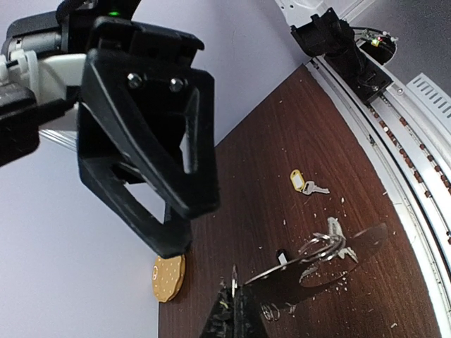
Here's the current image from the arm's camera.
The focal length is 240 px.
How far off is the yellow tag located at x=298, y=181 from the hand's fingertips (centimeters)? About 34.9 centimeters.
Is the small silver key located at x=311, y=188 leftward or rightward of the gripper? Right.
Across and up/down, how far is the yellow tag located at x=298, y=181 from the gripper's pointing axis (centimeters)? Right by 11.4 centimeters and down by 9.9 centimeters.
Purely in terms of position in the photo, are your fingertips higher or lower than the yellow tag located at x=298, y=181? Lower.
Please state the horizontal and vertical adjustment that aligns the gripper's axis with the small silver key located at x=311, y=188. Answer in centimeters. Right by 12.9 centimeters and down by 9.6 centimeters.
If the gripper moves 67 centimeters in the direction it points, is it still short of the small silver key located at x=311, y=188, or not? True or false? False.
